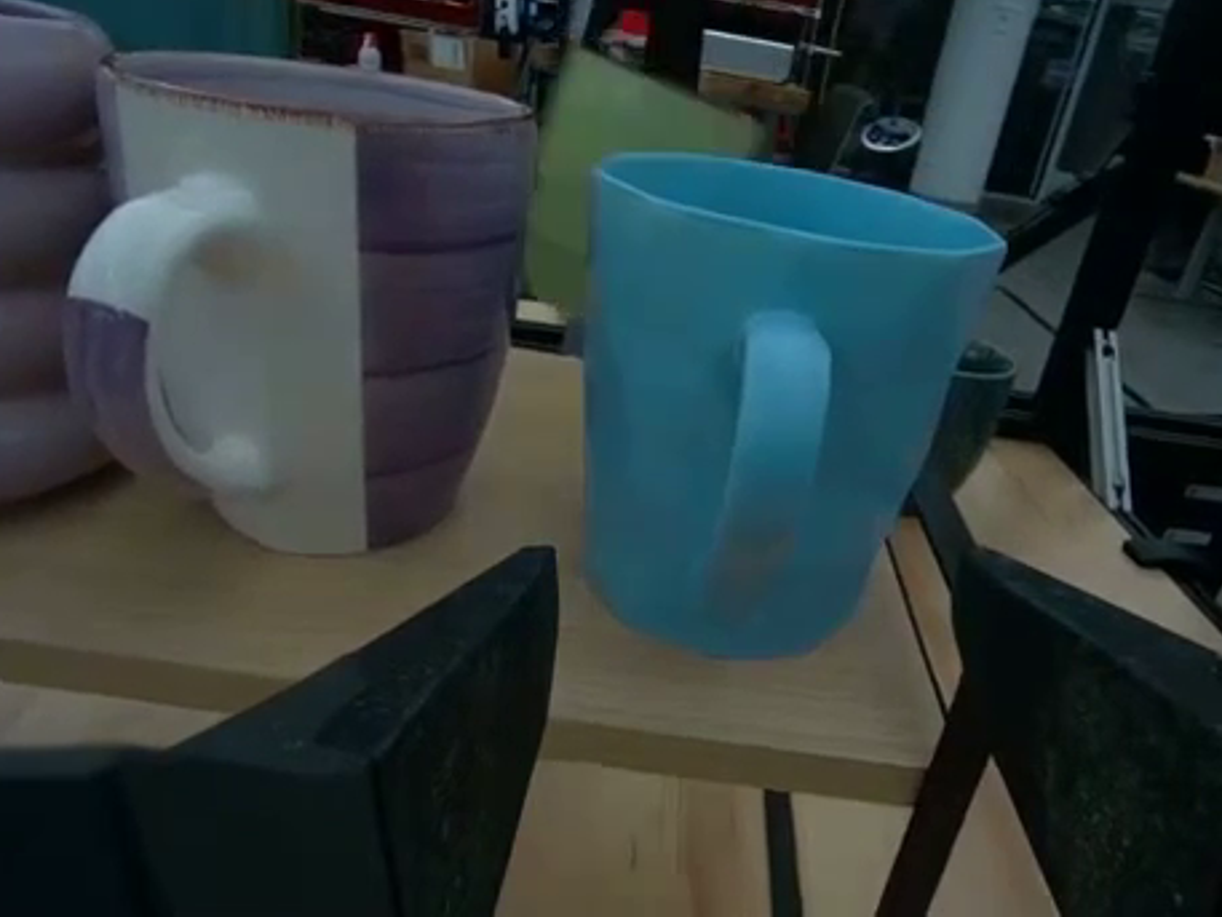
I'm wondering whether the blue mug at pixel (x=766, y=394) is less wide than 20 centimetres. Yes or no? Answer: yes
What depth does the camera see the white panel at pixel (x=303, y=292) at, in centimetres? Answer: approx. 16.3 centimetres
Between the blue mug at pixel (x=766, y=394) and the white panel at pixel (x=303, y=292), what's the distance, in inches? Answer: approx. 3.6 inches
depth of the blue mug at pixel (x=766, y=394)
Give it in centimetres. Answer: approx. 13.8 centimetres
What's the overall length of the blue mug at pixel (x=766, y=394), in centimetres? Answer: approx. 12.4 centimetres
